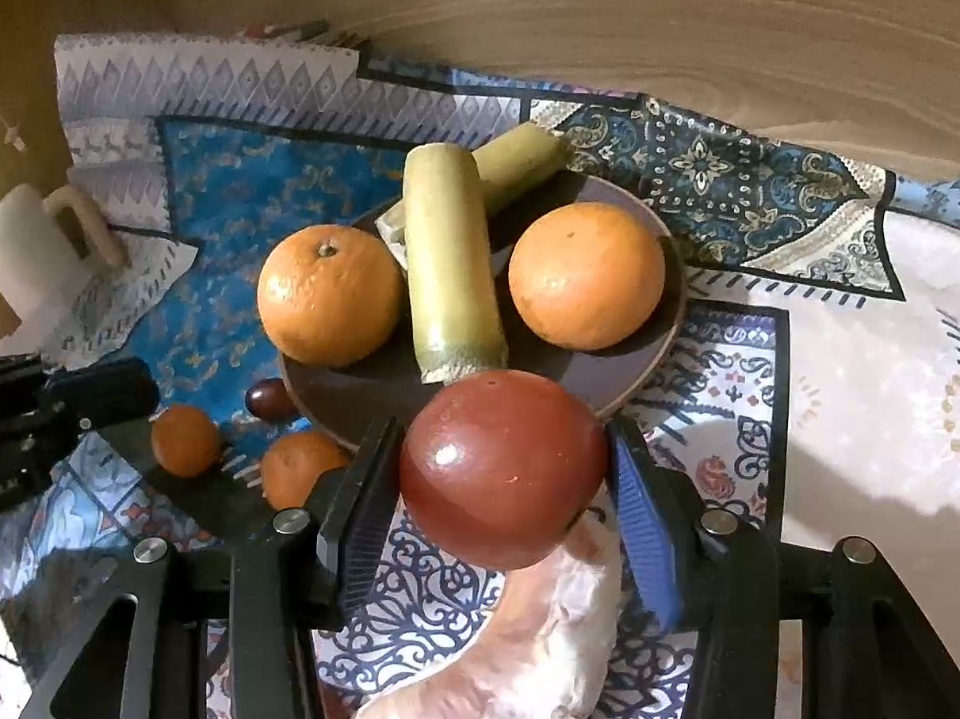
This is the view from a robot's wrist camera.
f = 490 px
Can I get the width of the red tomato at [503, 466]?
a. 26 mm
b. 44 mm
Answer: b
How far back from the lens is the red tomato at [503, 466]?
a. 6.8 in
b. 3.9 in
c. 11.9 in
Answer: b
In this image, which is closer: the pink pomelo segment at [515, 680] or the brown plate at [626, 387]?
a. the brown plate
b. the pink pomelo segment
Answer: b
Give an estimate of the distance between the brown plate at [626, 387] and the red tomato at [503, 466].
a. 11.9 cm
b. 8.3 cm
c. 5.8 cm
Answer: b
